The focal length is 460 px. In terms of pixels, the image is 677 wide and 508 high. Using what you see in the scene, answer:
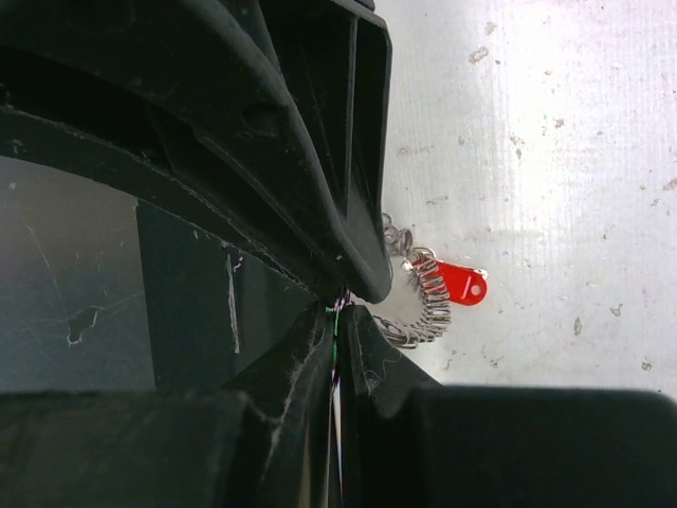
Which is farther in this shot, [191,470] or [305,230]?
[305,230]

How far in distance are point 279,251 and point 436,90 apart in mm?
206

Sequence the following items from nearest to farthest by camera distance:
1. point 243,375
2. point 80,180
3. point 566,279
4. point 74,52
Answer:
point 74,52 < point 243,375 < point 566,279 < point 80,180

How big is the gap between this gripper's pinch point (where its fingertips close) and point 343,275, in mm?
24

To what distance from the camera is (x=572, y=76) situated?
0.264 meters

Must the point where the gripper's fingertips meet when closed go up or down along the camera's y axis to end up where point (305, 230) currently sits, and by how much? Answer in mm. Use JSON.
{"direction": "up", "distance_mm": 24}

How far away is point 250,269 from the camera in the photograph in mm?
321

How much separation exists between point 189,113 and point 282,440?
2.16 inches

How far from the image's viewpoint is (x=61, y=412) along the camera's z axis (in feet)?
0.109

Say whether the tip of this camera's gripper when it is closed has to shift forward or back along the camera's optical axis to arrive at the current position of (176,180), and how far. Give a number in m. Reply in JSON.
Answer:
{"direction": "back", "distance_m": 0.052}

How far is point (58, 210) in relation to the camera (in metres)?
0.353

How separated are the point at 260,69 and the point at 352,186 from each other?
0.198ft

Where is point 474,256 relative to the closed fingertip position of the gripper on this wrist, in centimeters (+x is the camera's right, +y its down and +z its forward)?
(8.6, -1.6, 13.6)

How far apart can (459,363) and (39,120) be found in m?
0.269

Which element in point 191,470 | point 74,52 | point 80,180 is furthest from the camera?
point 80,180

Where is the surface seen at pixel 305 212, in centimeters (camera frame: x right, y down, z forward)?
(-0.8, -1.0, 10.6)

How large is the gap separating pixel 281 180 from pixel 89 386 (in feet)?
1.126

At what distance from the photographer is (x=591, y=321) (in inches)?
10.73

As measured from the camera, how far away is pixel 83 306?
35.6 centimetres

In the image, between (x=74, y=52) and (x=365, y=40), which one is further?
(x=365, y=40)

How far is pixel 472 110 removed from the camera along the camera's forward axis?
27.8cm

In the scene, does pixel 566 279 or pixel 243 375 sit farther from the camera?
pixel 566 279

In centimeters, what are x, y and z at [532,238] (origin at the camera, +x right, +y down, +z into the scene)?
(11.8, -0.9, 27.7)

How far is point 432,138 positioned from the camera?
28.5cm

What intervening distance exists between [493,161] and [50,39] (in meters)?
0.258

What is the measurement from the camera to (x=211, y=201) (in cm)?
10.4

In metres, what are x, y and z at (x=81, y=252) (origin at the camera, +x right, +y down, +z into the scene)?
(-0.196, -0.001, 0.352)
